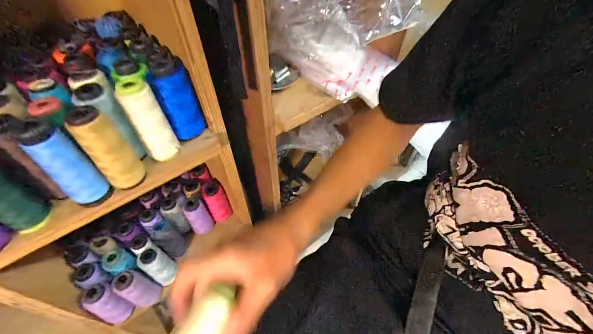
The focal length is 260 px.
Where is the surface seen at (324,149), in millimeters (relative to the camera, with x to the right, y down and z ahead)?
(81, -51, 760)

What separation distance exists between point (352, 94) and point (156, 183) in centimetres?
37.6

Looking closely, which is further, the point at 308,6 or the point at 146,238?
the point at 146,238

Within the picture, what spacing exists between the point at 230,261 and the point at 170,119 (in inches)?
9.26

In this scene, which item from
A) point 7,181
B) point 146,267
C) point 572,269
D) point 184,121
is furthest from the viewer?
point 146,267

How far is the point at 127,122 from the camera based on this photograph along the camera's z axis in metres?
0.34

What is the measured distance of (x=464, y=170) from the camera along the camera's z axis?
8.40 inches

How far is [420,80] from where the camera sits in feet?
0.86

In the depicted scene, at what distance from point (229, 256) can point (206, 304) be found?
0.138 feet

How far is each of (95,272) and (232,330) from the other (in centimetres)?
43.9

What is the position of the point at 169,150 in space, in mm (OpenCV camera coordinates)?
(-187, -25, 388)

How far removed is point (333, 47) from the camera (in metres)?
0.54

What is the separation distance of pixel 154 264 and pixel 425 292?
18.57 inches

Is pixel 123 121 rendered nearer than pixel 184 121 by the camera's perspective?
Yes

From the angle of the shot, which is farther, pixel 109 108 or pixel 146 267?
pixel 146 267

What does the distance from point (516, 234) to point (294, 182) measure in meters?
0.58

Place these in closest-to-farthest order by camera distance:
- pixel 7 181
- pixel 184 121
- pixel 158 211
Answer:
pixel 7 181
pixel 184 121
pixel 158 211

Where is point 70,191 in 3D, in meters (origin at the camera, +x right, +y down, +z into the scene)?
(-0.271, 0.030, 0.315)

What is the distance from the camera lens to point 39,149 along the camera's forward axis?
26.9 cm

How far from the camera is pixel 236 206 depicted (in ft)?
2.09

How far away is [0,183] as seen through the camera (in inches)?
10.90

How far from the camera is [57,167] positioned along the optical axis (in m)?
0.29

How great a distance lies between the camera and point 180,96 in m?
0.37
